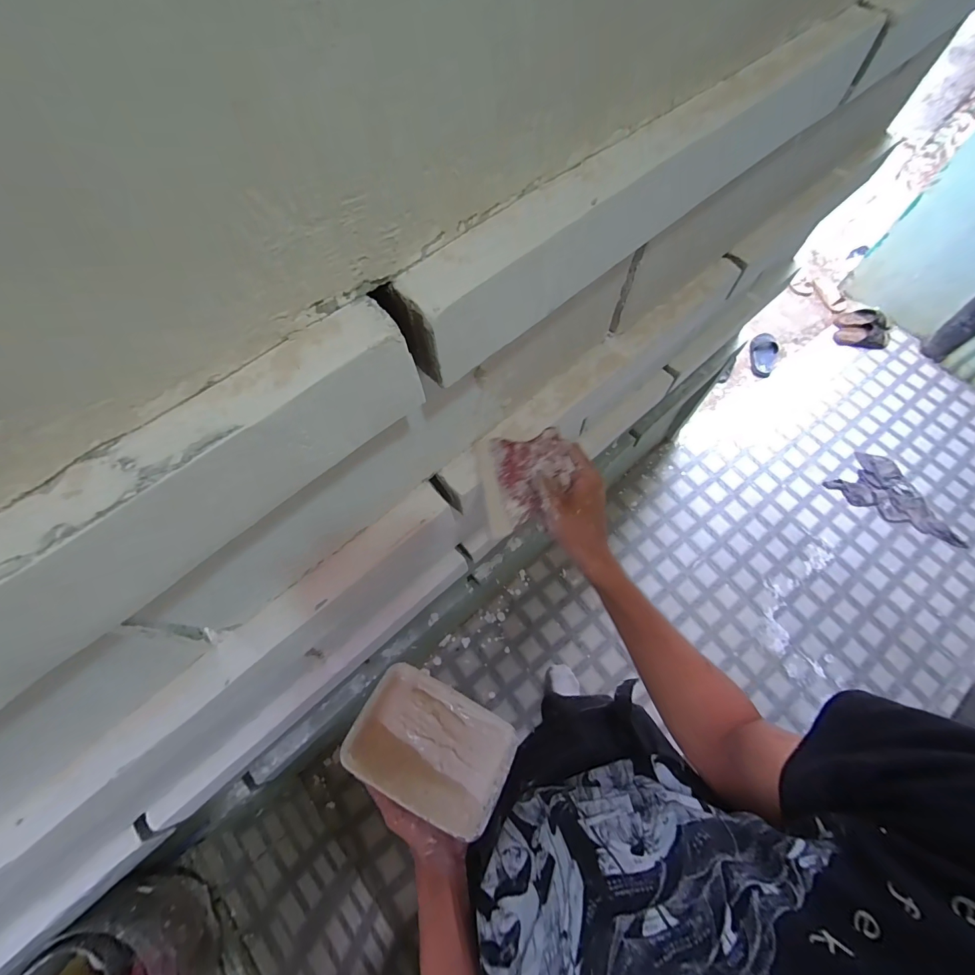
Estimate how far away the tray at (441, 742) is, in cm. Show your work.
Opposite edges: (361, 709), (499, 794)
Actual size: about 17.9 cm
Apparent size = sqrt((499 - 361)^2 + (794 - 709)^2) = 162 px
Focal length: about 410 px
Distance = focal length * actual size / apparent size = 410 * 17.9 / 162 = 45.3 cm
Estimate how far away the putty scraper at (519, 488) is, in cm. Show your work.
Opposite edges: (490, 439), (507, 535)
Actual size: about 11.4 cm
Apparent size = sqrt((507 - 490)^2 + (535 - 439)^2) = 97 px
Distance = focal length * actual size / apparent size = 410 * 11.4 / 97 = 48.2 cm
